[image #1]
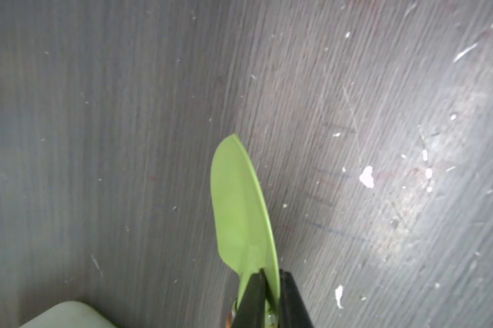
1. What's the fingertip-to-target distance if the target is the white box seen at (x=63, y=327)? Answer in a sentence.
From the end effector fingertips to the white box seen at (x=63, y=327) it is 216 millimeters.
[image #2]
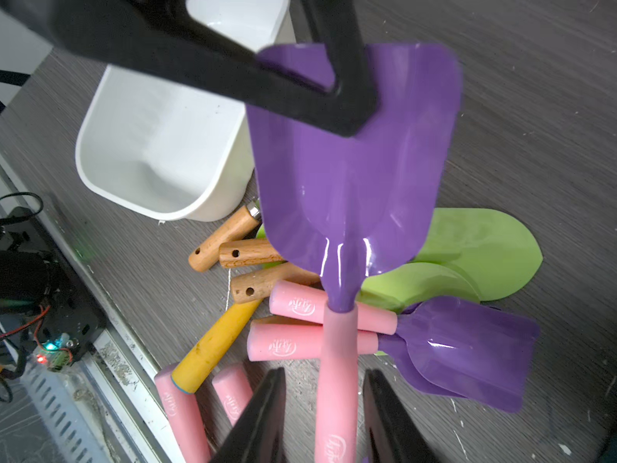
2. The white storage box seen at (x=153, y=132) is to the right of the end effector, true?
No.
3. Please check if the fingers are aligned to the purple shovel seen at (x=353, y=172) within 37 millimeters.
No.
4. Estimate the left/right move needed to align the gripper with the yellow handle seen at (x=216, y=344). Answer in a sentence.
Measured left/right from the fingertips, the yellow handle seen at (x=216, y=344) sits 95 millimeters left.
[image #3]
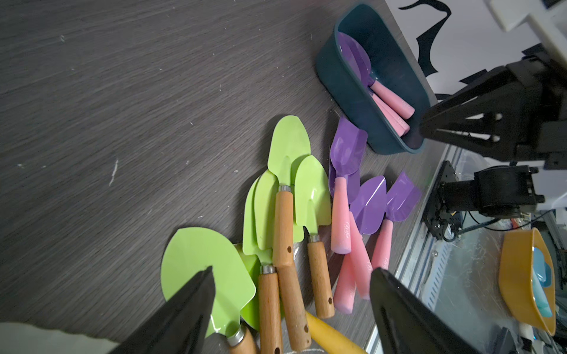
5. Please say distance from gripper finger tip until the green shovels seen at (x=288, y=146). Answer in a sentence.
The distance separating the green shovels seen at (x=288, y=146) from the fingertips is 199 millimeters.
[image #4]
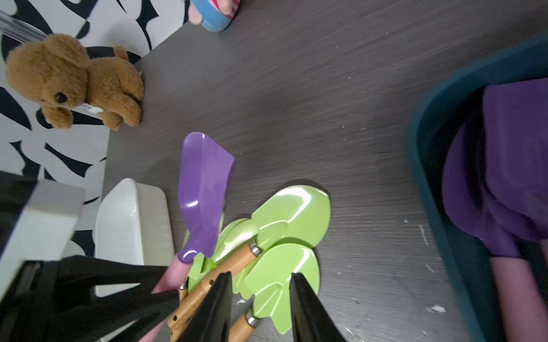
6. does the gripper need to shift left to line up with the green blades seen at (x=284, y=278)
No.
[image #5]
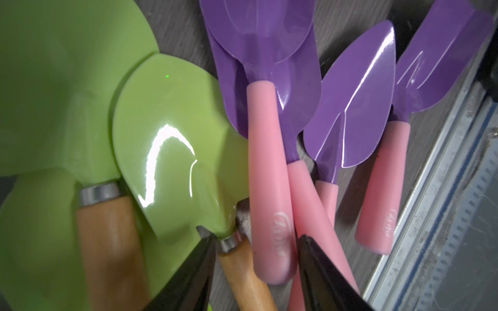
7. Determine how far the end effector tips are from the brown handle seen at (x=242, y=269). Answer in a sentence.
From the fingertips, the distance to the brown handle seen at (x=242, y=269) comes to 24 millimeters.
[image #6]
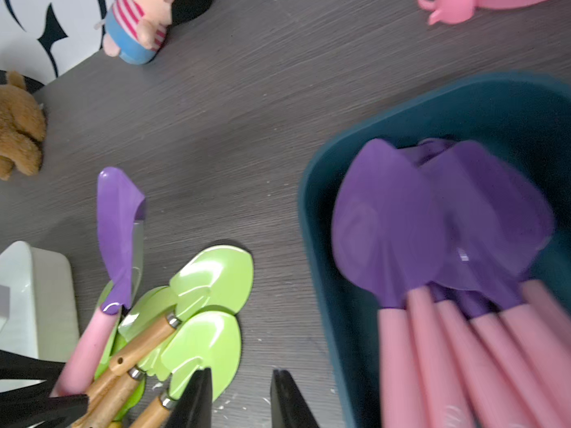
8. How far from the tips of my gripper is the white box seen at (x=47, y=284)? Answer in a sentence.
The white box seen at (x=47, y=284) lies roughly 387 millimeters from the fingertips.
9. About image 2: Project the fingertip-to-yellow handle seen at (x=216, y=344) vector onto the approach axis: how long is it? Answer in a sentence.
Looking down the gripper's axis, the fingertips are behind the yellow handle seen at (x=216, y=344) by 92 millimeters.
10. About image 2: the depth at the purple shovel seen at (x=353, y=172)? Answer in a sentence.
The scene depth at the purple shovel seen at (x=353, y=172) is 99 millimeters.
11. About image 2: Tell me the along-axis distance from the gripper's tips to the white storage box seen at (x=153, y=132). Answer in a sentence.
Only counting the approach direction, the white storage box seen at (x=153, y=132) is forward of the fingertip plane by 257 millimeters.
